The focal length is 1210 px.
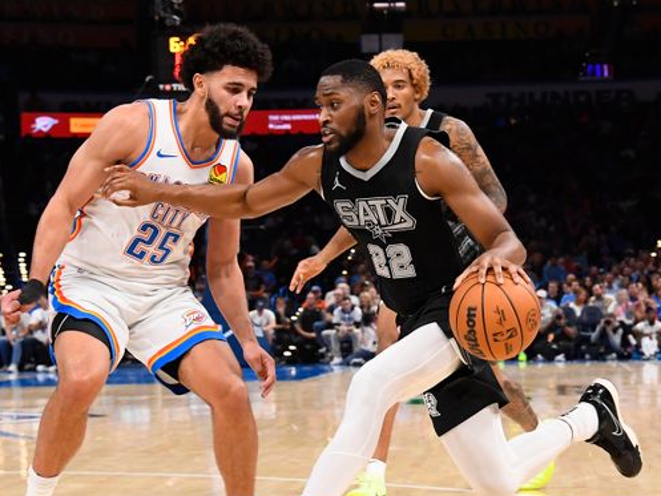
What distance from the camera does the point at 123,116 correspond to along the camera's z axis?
4644mm

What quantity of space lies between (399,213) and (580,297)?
15372 mm

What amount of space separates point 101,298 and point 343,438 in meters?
1.12

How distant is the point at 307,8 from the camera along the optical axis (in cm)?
3248

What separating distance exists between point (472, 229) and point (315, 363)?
1553 centimetres

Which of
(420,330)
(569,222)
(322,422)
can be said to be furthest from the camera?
(569,222)

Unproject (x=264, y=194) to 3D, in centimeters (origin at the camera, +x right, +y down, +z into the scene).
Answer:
(-24, -20, 446)

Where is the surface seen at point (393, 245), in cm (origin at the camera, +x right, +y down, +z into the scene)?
(23, -1, 441)

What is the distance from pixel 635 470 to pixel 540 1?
29335 mm

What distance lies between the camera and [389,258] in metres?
4.46

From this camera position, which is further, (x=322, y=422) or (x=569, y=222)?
(x=569, y=222)

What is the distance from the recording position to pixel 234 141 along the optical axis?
491 cm

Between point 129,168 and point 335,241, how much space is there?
143cm

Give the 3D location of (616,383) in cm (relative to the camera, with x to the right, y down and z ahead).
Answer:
(320, 152, 1361)

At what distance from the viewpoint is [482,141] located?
29746 mm

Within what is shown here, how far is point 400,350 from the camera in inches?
166

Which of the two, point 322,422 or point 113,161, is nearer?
point 113,161

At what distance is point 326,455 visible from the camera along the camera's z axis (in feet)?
13.3

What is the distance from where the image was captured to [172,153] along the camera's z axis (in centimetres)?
468

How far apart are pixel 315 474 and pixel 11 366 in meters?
16.0

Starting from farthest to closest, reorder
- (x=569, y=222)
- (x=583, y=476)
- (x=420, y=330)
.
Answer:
(x=569, y=222) → (x=583, y=476) → (x=420, y=330)

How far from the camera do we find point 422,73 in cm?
579

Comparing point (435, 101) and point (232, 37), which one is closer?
point (232, 37)
